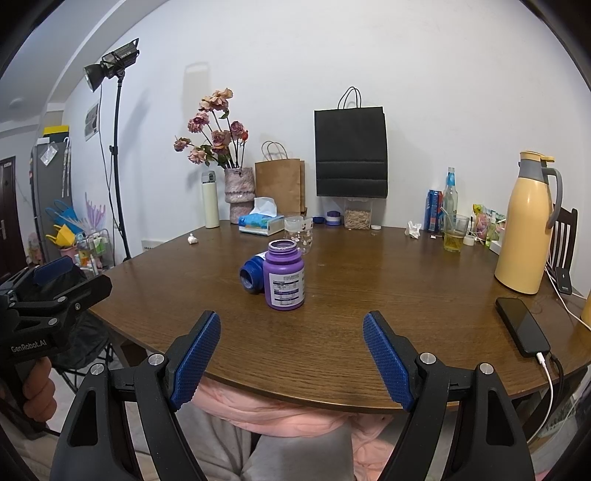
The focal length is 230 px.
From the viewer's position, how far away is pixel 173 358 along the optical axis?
0.236 ft

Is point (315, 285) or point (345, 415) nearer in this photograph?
point (345, 415)

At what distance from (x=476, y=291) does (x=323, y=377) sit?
1.189 ft

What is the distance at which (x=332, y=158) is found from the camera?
2.359ft

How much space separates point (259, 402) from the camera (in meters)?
0.235

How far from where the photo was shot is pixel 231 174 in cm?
84.7

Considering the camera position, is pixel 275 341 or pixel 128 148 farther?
pixel 128 148

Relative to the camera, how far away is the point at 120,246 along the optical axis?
1.439m

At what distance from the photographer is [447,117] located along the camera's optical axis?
612mm

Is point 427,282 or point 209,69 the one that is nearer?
point 427,282

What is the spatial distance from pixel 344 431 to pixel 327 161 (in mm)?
745

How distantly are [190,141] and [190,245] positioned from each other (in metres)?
0.506

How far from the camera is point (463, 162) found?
0.654 metres

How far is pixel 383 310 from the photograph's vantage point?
324 millimetres

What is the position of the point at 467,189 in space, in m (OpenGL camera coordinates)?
(0.697, 0.241, -0.685)

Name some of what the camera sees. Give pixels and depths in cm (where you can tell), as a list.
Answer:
- yellow jug [526,228]
- brown table [369,296]: 36.3 cm
- blue bottle-shaped cup [253,275]: 36.2 cm
- phone [521,326]

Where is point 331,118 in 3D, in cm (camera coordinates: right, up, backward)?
(13.5, 45.0, -67.5)

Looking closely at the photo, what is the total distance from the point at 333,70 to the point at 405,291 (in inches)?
33.66
